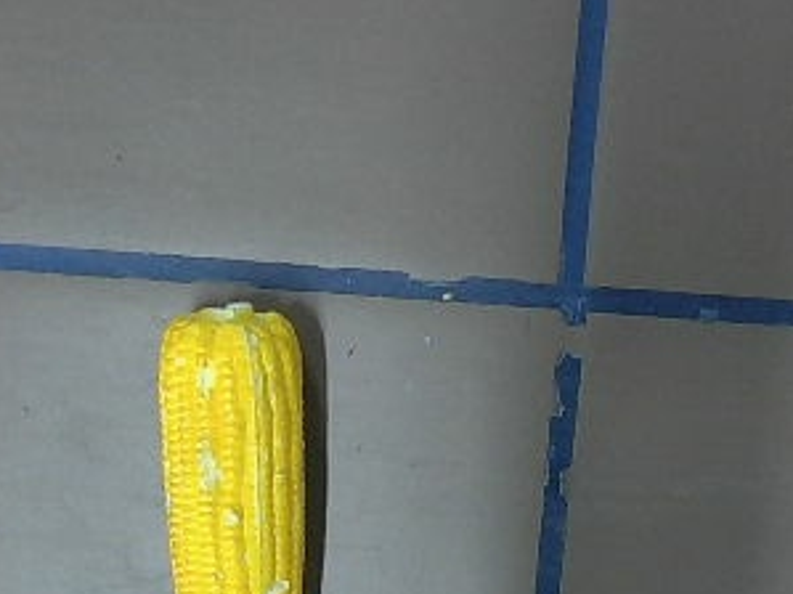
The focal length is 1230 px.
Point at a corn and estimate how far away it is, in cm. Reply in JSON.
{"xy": [229, 369], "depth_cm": 42.5}
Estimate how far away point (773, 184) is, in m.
0.459
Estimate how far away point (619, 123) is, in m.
0.455
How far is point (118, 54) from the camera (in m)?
0.449
